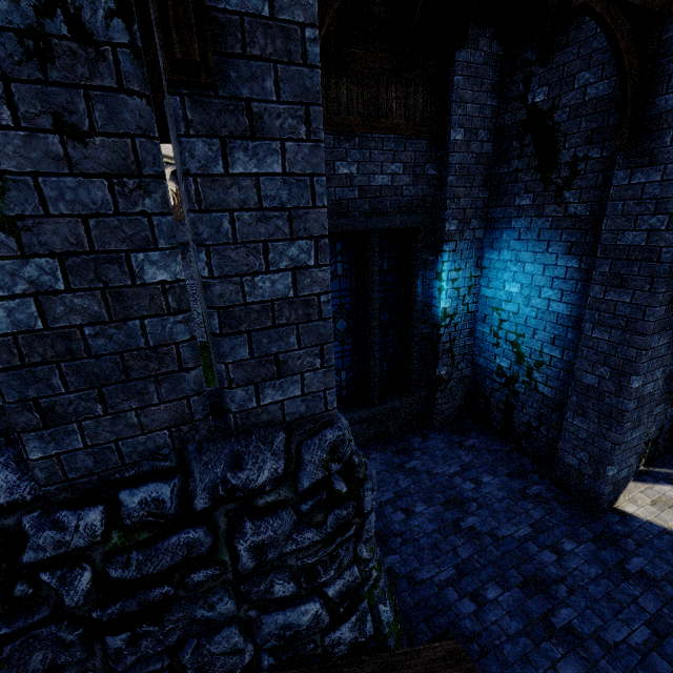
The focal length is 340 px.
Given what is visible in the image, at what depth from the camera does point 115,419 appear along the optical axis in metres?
2.01

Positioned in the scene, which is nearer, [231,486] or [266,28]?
[266,28]

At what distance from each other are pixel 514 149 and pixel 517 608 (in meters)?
6.92

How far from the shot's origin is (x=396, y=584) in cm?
448

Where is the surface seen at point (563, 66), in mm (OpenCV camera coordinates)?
(3367, -4008, 5000)

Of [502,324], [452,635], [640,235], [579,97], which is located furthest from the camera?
[502,324]

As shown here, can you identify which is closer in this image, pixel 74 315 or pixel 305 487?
pixel 74 315

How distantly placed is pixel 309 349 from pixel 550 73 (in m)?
6.07

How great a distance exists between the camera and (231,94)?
5.87ft

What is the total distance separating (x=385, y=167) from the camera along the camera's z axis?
5.71m

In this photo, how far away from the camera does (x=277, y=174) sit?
6.54ft

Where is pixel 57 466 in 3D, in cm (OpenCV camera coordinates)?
(-162, 76, 196)

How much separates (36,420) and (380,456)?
5981mm

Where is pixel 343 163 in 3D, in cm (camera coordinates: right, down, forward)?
(11, -278, 540)

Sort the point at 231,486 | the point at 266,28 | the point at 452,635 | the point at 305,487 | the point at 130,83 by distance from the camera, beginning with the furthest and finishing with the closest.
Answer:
the point at 452,635
the point at 305,487
the point at 231,486
the point at 266,28
the point at 130,83

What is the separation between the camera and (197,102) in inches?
68.5

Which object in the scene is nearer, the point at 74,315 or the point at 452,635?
the point at 74,315

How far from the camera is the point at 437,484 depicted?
6117 mm

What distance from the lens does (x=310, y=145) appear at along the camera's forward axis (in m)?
2.03

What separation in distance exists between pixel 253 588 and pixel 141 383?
1.66 m

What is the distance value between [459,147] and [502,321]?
3339 mm

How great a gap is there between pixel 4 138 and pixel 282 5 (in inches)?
58.7

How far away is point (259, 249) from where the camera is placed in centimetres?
207
